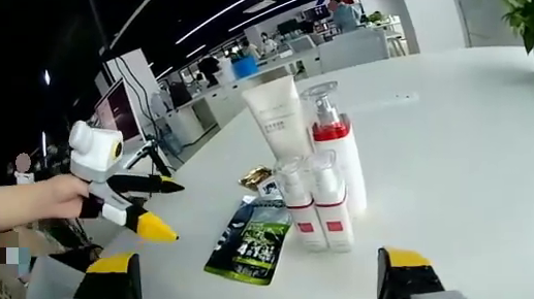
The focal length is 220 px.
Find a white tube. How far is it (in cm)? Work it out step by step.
Position in the image: (274, 102)
Endpoints: (260, 127), (303, 113)
Size in pixels = √((303 - 260)² + (127 - 113)²) = 45 px
Physical size ≈ 4.8 cm
Distance from the camera = focal length · physical size / size in pixels = 220 · 4.8 / 45 = 23.5 cm
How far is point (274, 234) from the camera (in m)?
0.28
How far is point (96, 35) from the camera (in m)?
0.38
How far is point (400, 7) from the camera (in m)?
1.69
